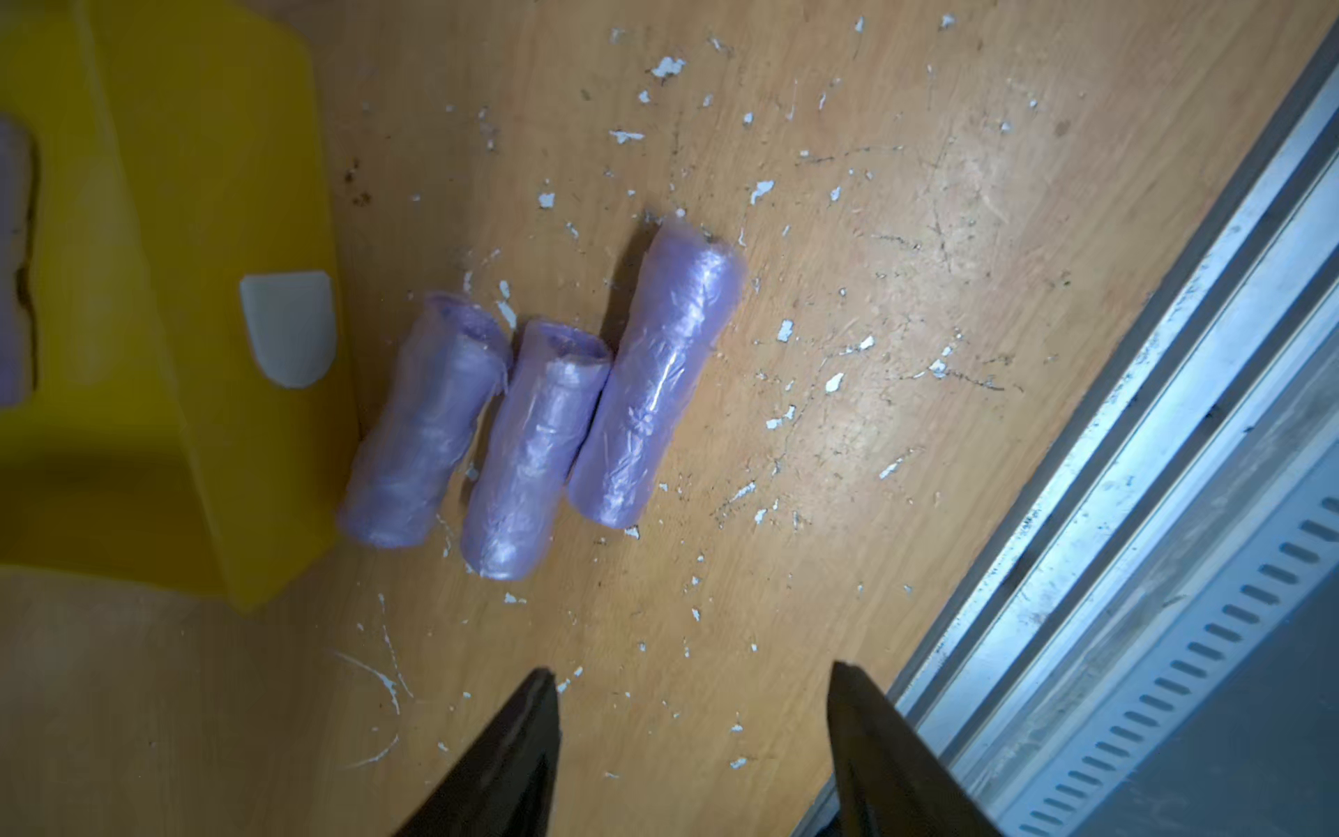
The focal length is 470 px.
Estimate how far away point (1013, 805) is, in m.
0.265
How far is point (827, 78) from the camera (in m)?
0.161
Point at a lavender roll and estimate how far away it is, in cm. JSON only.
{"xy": [541, 425], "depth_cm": 17.4}
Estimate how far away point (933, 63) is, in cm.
15.8
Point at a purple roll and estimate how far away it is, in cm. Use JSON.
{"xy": [690, 280], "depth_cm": 15.1}
